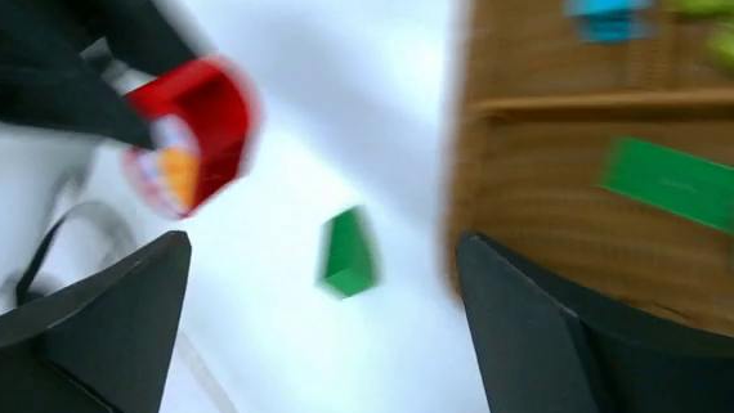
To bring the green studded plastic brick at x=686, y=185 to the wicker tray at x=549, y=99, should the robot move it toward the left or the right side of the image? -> Left
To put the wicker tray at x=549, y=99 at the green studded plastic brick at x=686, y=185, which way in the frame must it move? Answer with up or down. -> Down
